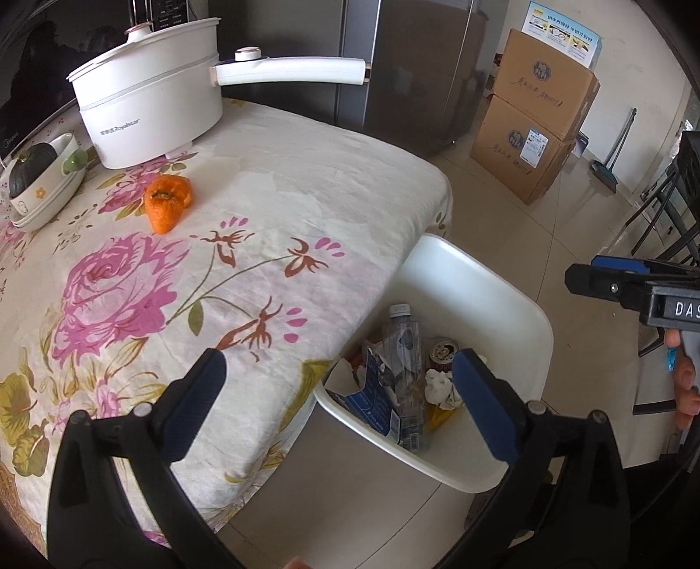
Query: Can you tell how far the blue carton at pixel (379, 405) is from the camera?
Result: 11.3 in.
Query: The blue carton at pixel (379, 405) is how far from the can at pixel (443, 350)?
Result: 5.9 in.
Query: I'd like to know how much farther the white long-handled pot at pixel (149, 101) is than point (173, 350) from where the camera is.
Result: 1.9 in.
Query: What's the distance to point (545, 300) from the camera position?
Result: 22.9 in.
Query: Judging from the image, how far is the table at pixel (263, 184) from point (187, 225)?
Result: 3.4 in.
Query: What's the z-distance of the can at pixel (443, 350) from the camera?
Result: 14.8 in.
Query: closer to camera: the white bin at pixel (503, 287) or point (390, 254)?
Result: Point (390, 254).
